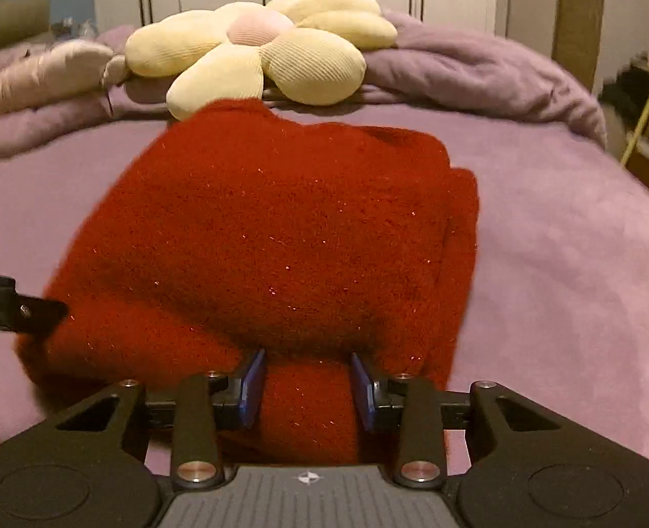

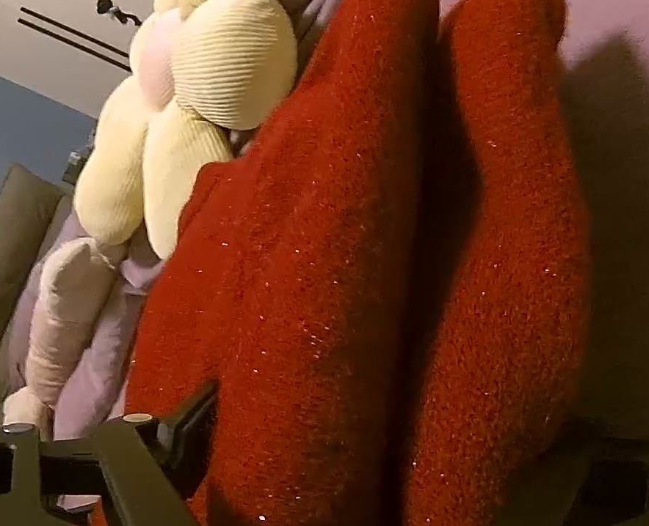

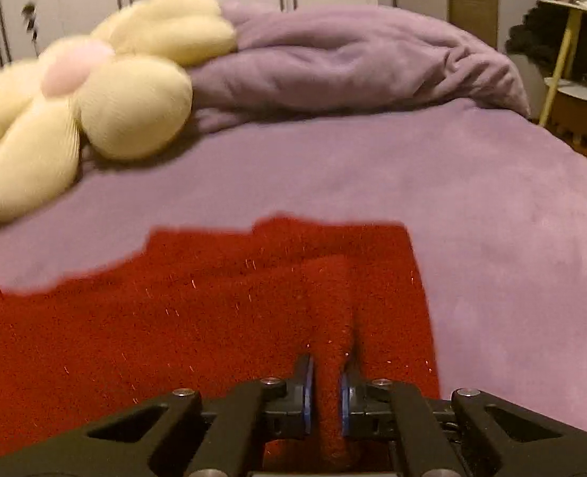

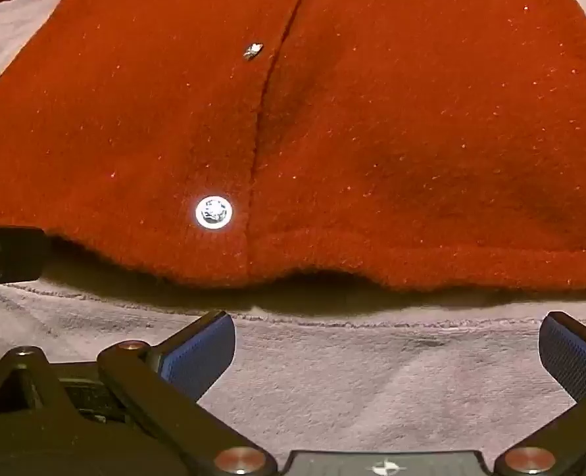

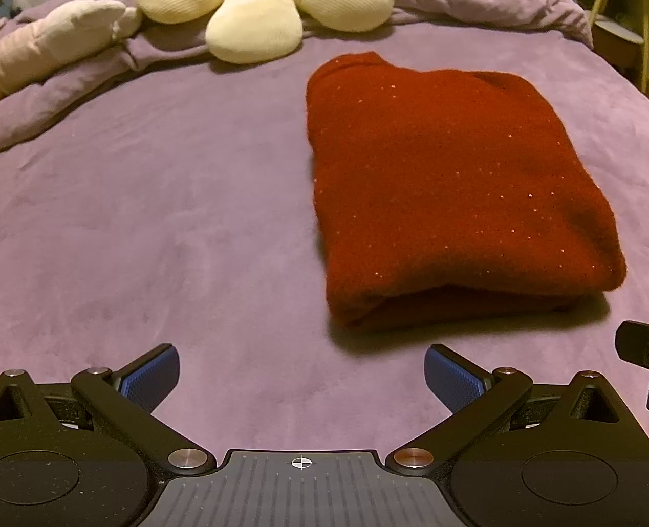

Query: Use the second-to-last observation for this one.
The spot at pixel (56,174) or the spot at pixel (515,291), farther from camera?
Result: The spot at pixel (56,174).
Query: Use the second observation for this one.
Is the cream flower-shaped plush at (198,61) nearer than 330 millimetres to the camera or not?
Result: Nope.
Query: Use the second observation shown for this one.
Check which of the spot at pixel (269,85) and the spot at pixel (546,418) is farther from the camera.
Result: The spot at pixel (269,85).
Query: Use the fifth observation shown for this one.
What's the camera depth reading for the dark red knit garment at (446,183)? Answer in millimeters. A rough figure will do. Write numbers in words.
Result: Two hundred forty-five millimetres.
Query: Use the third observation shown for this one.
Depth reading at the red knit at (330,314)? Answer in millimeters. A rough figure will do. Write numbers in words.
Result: One hundred fifty-three millimetres.
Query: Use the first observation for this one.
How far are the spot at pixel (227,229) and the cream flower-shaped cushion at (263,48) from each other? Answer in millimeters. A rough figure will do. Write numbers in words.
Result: Five hundred eighty-one millimetres.
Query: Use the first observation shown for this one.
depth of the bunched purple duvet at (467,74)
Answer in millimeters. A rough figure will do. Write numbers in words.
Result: Five hundred seventy-one millimetres.
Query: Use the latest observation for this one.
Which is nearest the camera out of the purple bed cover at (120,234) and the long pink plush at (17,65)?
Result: The purple bed cover.
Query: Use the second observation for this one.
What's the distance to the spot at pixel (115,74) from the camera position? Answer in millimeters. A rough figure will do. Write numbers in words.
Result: Two thousand three hundred sixty-four millimetres.
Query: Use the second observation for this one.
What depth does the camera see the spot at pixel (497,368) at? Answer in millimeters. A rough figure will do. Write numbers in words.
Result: Eighty-one millimetres.
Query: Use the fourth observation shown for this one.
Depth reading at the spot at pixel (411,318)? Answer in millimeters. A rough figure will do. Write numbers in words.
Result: Two hundred forty-two millimetres.
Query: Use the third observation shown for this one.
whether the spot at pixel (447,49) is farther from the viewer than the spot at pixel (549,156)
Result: Yep.
